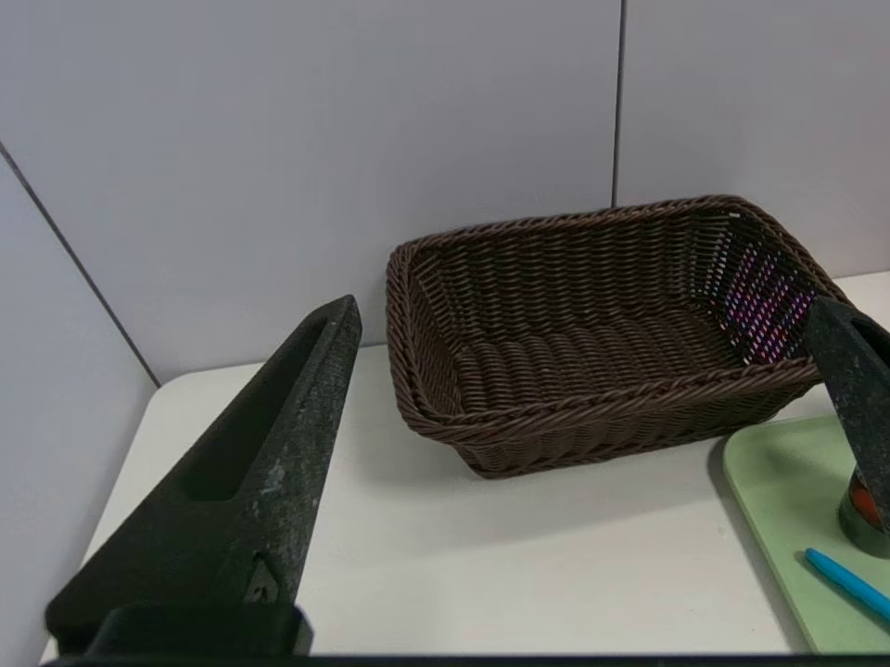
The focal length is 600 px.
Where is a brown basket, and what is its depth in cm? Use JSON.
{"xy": [591, 324], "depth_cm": 51.9}
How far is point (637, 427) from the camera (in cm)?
38.9
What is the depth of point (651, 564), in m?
0.37
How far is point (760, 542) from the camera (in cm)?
36.4
